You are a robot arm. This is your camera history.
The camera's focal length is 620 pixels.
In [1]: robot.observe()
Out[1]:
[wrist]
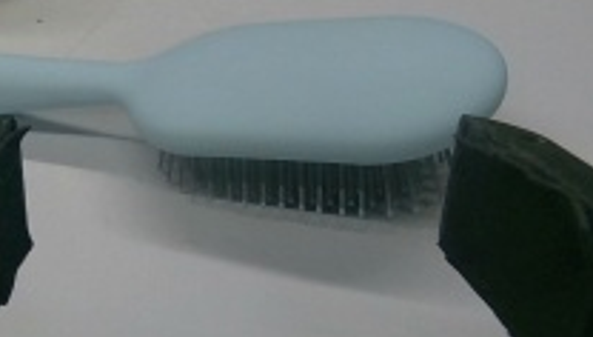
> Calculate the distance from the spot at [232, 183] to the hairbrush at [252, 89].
4.1cm or so.
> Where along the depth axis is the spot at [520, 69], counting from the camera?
It's about 26.2cm away.
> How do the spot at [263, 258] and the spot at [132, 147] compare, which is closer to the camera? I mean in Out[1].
The spot at [263, 258] is the nearer one.
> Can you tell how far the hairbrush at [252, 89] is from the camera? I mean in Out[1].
About 19.0cm from the camera.
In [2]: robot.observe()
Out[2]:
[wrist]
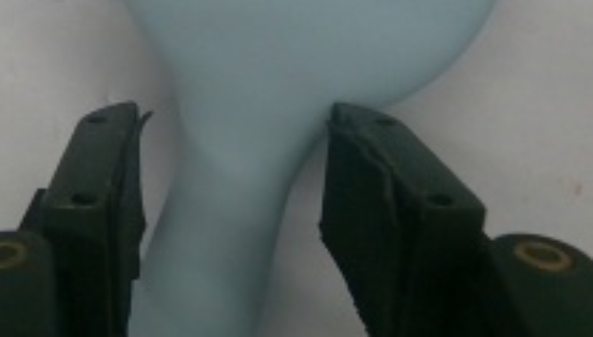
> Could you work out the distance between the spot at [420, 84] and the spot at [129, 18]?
Roughly 6.4cm.
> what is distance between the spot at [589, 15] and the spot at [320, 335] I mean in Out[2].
Looks like 9.3cm.
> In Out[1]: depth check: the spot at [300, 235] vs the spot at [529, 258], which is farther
Looks like the spot at [300, 235].
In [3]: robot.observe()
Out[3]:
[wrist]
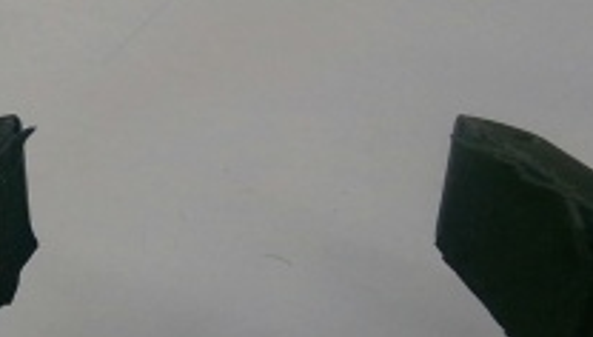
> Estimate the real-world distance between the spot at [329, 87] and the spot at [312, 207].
That's roughly 5.7cm.
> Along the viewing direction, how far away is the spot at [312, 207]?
Around 18.3cm.
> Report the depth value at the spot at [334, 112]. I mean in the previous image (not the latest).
Maybe 11.3cm.
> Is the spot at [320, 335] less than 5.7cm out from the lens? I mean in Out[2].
No.
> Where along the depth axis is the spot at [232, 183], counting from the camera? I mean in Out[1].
About 21.7cm.
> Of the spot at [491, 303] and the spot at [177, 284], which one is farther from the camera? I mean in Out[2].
The spot at [177, 284] is farther.
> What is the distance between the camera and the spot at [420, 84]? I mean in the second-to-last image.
It's about 13.6cm away.
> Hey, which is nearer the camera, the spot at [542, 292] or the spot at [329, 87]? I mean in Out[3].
Closer: the spot at [542, 292]
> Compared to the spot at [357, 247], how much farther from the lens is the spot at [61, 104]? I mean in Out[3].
About 5.0cm further away.
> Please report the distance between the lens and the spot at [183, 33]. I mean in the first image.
The depth is 30.1cm.
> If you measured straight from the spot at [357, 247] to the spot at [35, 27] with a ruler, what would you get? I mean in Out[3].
They're about 18.4cm apart.
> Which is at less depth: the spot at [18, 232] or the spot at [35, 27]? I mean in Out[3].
The spot at [18, 232] is closer to the camera.
